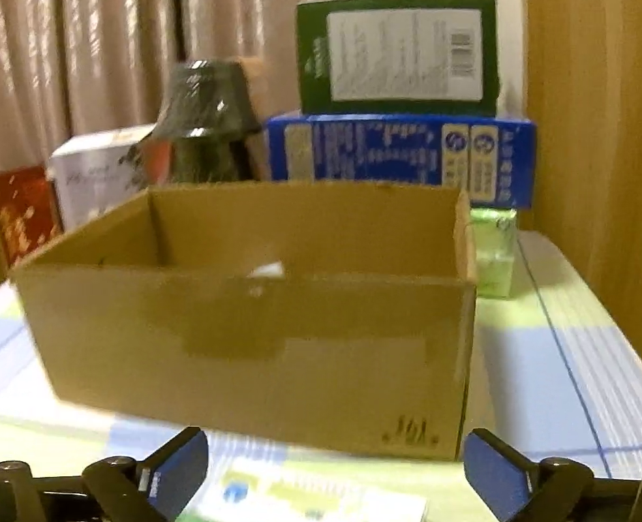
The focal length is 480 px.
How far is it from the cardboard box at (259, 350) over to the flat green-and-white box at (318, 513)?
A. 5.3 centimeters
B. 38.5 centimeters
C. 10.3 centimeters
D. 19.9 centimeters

C. 10.3 centimeters

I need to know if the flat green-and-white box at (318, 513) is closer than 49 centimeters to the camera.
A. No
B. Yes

B. Yes

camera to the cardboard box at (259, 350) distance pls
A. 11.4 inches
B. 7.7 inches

A. 11.4 inches

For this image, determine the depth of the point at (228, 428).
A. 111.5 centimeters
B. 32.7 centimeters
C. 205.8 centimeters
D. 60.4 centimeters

B. 32.7 centimeters

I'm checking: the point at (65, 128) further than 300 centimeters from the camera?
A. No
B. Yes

A. No

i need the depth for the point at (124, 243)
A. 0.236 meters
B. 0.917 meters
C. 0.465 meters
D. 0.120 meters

C. 0.465 meters

